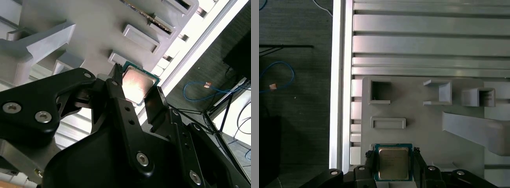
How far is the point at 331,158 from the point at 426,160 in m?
0.168

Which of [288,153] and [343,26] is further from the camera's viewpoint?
[288,153]

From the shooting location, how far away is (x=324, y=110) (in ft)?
3.671

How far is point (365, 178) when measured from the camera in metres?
0.097

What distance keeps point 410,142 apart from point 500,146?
0.150 metres

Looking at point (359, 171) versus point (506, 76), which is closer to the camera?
point (359, 171)

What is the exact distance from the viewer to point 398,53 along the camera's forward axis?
0.282m

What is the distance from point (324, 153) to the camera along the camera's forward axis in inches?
43.43

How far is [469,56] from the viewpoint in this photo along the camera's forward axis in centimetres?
28.6

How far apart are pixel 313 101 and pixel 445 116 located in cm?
105.4

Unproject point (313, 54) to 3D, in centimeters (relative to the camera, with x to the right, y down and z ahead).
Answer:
(-52.0, -30.9, 113.7)

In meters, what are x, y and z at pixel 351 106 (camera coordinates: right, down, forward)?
(-0.058, 0.018, 0.279)

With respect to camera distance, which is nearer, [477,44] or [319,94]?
[477,44]

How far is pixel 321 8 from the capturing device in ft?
3.755

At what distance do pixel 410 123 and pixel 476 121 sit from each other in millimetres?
115

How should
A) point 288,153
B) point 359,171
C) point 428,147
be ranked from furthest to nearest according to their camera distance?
point 288,153, point 428,147, point 359,171

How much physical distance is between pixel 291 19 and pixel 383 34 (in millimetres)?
1196

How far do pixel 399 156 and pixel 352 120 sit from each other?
148mm

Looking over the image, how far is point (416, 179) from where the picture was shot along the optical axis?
12.7 centimetres

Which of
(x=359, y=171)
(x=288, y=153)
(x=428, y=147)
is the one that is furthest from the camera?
(x=288, y=153)

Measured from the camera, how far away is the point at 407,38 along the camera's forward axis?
0.929 feet

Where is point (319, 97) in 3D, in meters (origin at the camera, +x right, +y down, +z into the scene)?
(-0.469, 0.011, 1.123)

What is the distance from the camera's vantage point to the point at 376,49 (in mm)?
282
